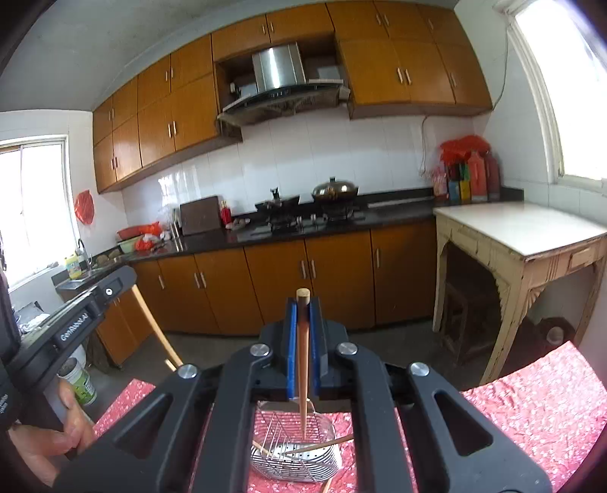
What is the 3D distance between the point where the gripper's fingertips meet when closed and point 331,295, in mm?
1304

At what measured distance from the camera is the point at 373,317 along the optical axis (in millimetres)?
1418

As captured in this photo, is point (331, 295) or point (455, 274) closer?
point (455, 274)

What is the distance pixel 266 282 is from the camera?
142.2 centimetres

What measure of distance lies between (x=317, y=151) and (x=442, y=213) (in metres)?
1.054

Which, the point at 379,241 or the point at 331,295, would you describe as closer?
the point at 379,241

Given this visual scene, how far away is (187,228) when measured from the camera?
1.913 metres

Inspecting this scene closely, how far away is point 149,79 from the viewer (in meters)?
1.270

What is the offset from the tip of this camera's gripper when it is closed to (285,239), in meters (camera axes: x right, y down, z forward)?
(-0.098, -0.079, 1.192)

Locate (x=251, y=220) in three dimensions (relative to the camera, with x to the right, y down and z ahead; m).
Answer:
(-0.419, -0.224, 1.874)

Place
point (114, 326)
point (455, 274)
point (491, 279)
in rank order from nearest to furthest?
point (491, 279) < point (455, 274) < point (114, 326)

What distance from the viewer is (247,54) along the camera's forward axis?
1215 millimetres

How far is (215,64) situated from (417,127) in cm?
161.5

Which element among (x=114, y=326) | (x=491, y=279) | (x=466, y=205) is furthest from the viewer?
(x=114, y=326)

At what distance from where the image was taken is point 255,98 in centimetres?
120.5

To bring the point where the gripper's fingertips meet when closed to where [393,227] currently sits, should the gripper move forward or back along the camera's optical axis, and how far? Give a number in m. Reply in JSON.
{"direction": "forward", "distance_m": 1.094}

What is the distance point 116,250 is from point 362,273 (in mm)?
2337

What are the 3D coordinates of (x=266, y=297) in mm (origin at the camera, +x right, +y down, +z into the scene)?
(-230, 320, 1456)

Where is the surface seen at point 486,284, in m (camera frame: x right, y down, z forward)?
(0.926, 0.185, 0.894)

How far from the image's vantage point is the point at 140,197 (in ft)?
6.594

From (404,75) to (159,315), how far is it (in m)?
2.604

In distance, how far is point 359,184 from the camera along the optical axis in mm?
1712

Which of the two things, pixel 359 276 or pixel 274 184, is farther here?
pixel 274 184

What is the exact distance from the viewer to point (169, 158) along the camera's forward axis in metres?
1.526

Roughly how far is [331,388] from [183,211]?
2168 mm

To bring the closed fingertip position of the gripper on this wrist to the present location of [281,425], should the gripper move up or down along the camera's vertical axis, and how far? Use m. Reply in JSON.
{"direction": "down", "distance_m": 0.299}

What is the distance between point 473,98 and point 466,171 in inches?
22.80
